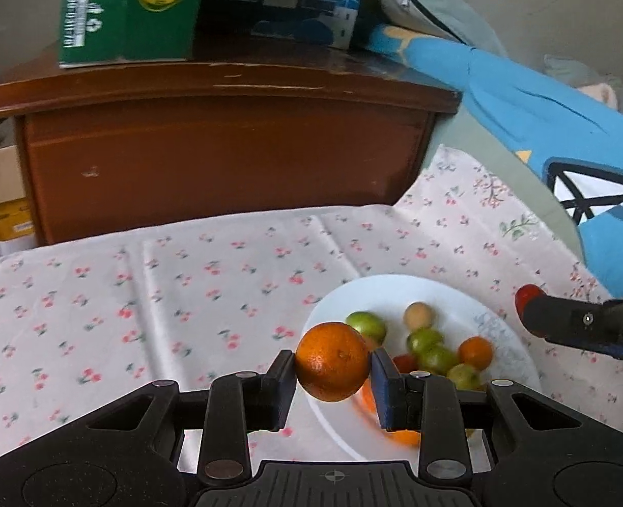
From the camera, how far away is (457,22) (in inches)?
16.56

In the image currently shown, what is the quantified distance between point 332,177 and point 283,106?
11.1 cm

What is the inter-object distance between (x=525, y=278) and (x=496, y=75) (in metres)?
0.225

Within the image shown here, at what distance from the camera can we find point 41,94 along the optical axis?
0.226 m

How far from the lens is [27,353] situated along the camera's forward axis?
0.730ft

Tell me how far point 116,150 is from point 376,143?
0.906 ft

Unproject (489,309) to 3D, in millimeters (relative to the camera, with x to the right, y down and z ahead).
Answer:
(185, 57, 361)

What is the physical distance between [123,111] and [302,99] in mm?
166

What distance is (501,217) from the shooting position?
365mm

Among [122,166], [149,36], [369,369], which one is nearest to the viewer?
[369,369]

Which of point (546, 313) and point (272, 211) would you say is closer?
point (546, 313)

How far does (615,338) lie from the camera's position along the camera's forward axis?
0.113 m

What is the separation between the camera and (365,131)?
39.9cm

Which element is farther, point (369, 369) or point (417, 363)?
point (417, 363)

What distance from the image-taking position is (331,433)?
21.5 centimetres

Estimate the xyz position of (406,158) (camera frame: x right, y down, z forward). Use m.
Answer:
(0.117, -0.118, 0.451)

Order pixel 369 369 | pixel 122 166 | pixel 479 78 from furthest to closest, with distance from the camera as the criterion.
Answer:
pixel 479 78, pixel 122 166, pixel 369 369

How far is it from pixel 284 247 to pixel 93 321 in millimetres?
194

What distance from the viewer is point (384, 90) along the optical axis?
14.09 inches

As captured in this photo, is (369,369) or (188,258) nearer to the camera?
(369,369)

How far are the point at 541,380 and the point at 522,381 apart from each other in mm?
35

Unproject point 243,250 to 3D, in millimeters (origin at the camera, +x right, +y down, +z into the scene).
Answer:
(-65, -3, 358)

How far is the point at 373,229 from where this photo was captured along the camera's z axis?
430mm
